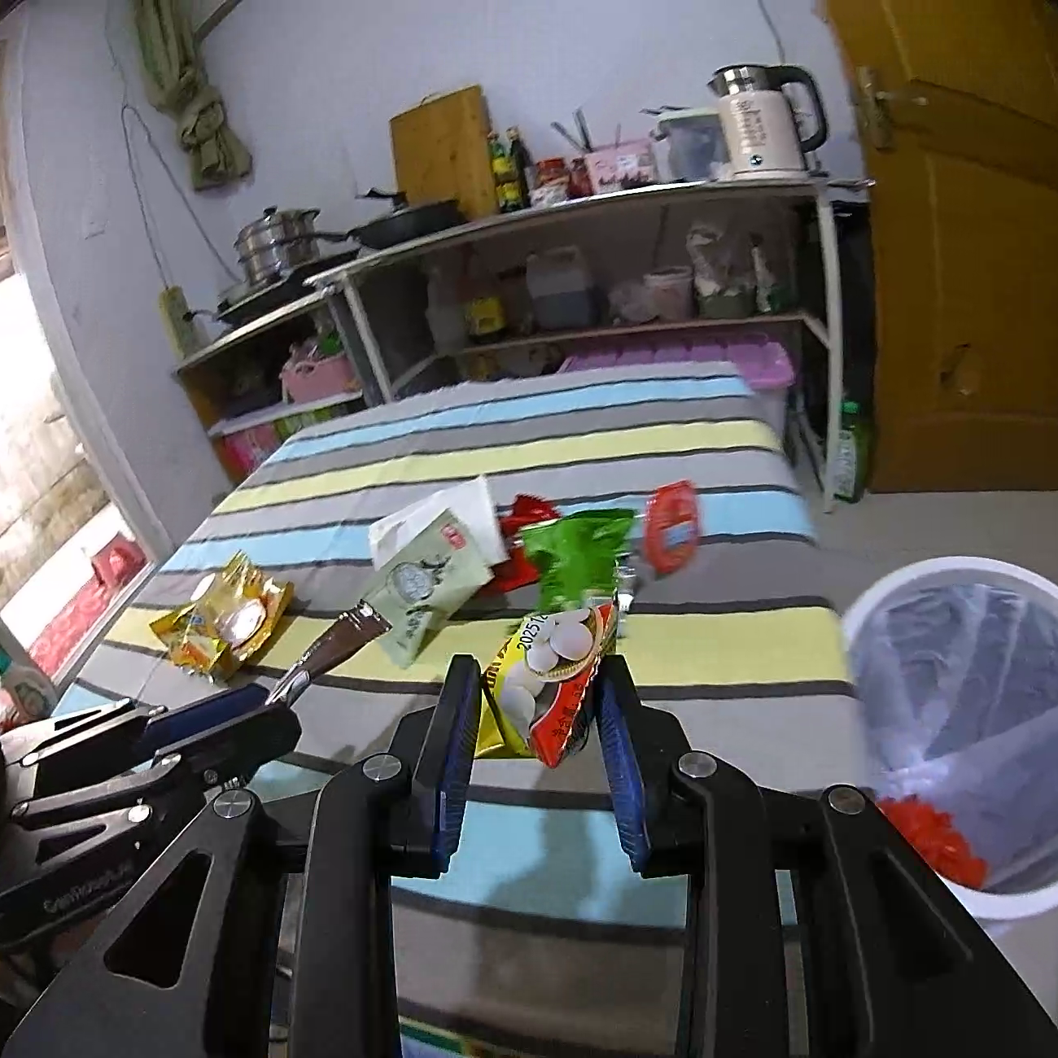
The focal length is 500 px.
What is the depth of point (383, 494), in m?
0.417
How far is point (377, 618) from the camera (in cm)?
17.9
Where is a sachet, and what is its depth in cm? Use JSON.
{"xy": [338, 644], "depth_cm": 16.9}
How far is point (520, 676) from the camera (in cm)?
11.7
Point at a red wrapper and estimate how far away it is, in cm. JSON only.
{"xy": [673, 526], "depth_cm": 25.2}
